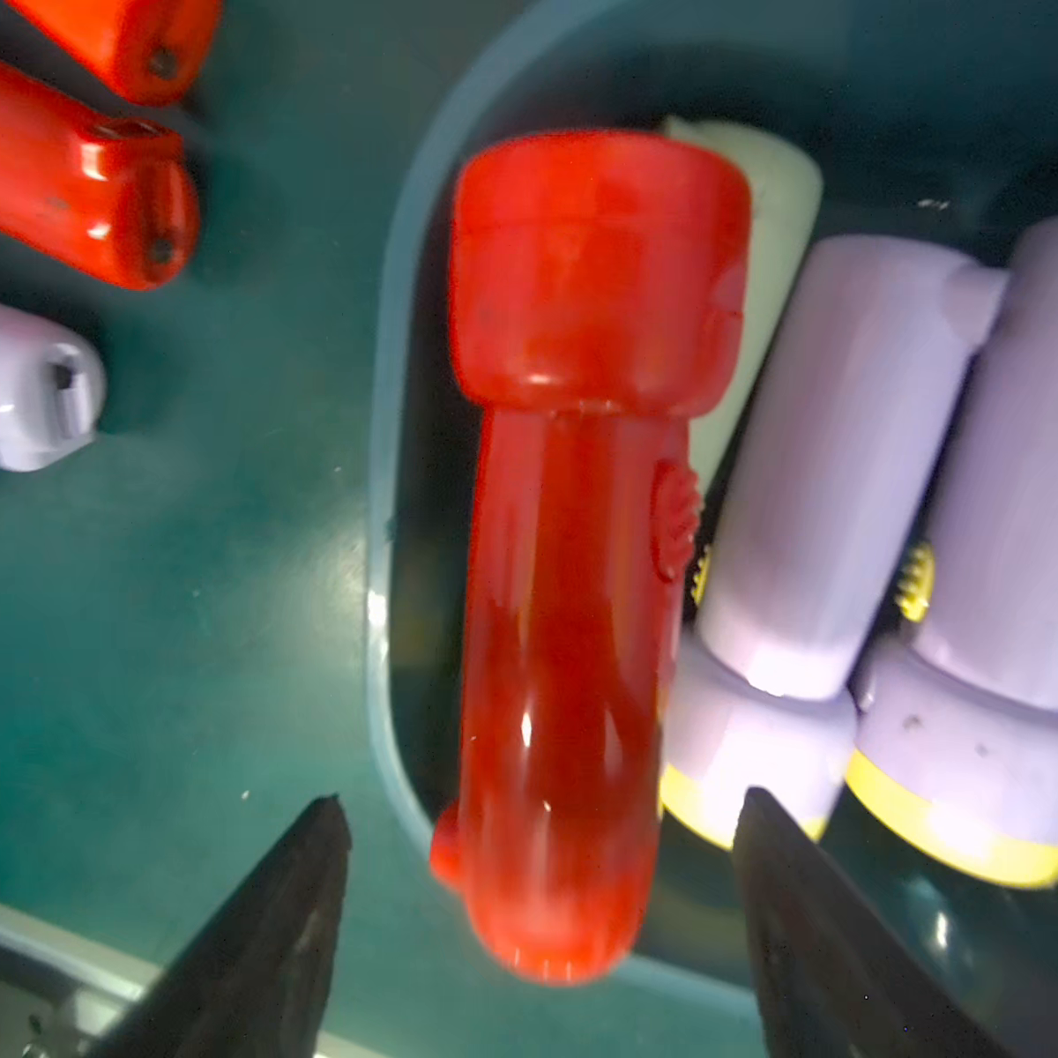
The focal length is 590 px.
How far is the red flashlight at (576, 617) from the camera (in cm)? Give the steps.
Actual size ≈ 11.7 cm
Edge pixels: (555, 984), (606, 132)
Size in the image = √((606 - 555)² + (984 - 132)²) = 854 px
Depth = focal length · actual size / size in the image = 590 · 11.7 / 854 = 8.1 cm
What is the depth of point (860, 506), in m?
0.118
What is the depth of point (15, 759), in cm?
23.1
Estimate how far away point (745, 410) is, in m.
0.133
